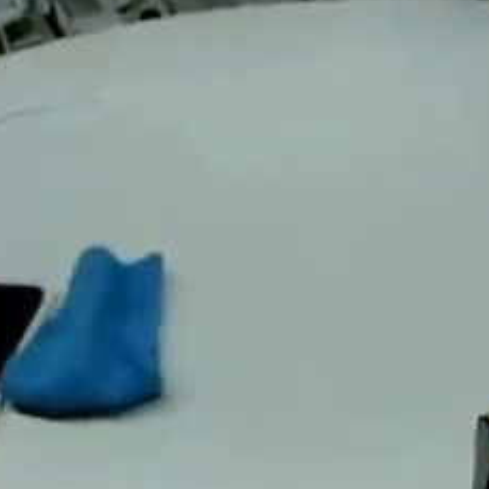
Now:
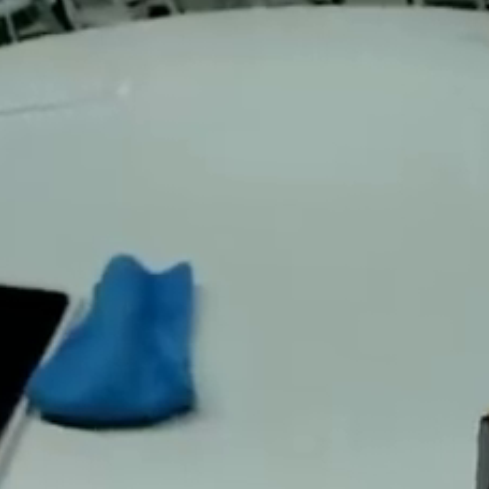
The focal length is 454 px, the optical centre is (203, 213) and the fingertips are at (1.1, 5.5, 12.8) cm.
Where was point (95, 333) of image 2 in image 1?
[67, 324]
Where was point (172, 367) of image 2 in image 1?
[141, 355]
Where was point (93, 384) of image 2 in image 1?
[63, 375]
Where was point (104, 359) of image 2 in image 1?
[74, 349]
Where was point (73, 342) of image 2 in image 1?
[46, 334]
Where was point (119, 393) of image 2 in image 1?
[88, 382]
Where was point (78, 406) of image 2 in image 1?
[48, 396]
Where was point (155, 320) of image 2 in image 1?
[126, 309]
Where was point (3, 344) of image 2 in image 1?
out of view
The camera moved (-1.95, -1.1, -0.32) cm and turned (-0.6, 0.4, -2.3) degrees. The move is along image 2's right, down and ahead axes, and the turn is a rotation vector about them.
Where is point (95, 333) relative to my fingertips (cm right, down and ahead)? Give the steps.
Match in image 1: (67, 324)
Lens distortion: too large to triangulate
Depth by eye ~ 23.8 cm
Right of the camera ~ -5.9 cm
Down from the camera ~ 6.6 cm
From the fingertips = (right, down, depth) - fingertips = (-5.9, 6.6, 23.8) - (1.1, 5.5, 12.8) = (-7.0, 1.1, 11.0) cm
Between the fingers? no
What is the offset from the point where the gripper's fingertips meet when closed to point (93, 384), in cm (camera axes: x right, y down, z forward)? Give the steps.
Match in image 1: (63, 375)
Lens distortion: too large to triangulate
Depth by eye ~ 21.1 cm
Right of the camera ~ -5.5 cm
Down from the camera ~ 8.6 cm
From the fingertips = (right, down, depth) - fingertips = (-5.5, 8.6, 21.1) - (1.1, 5.5, 12.8) = (-6.6, 3.1, 8.3) cm
Between the fingers? no
